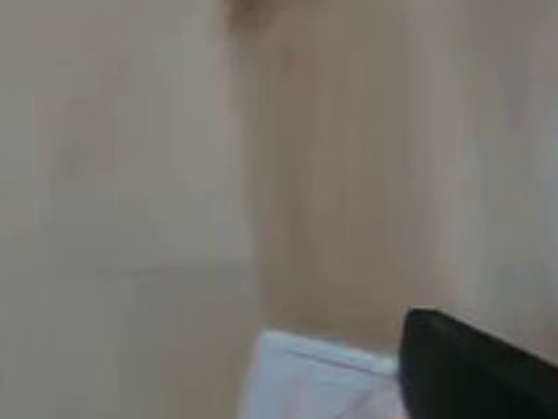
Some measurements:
Operator: In this picture, how far from the camera is the surface at column 469, row 291 (centimeters)?
Robot: 18.3 cm.
Operator: how far away is the surface at column 201, row 259 from the camera in this shot
Answer in centimeters.
Robot: 18.9 cm.
Operator: In this picture, how far from the camera is the surface at column 64, row 46 (centimeters)?
Robot: 19.6 cm.
Operator: Estimate the camera's range to the surface at column 93, row 351. Answer in centimeters.
Robot: 19.0 cm.
Operator: Kindly provide the distance between the surface at column 153, row 396 and the surface at column 93, row 351. Answer in centimeters.
Robot: 1.7 cm.
Operator: How much distance separates the camera from the surface at column 153, row 396 (centimeters)?
Robot: 18.8 cm.
